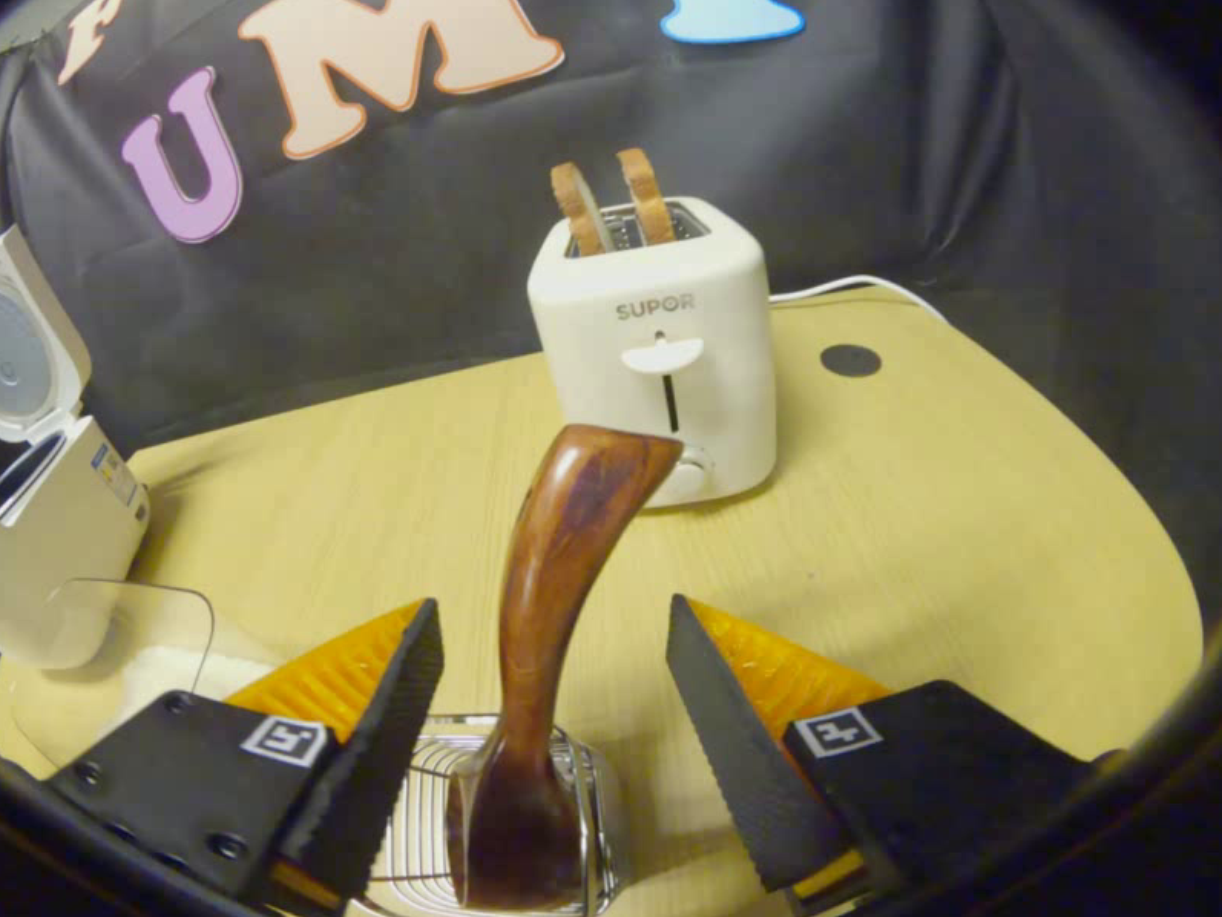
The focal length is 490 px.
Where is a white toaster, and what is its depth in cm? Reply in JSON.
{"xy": [649, 312], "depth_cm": 22.0}
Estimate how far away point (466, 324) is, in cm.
61.9
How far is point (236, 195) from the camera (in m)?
0.515
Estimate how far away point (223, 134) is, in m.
0.460
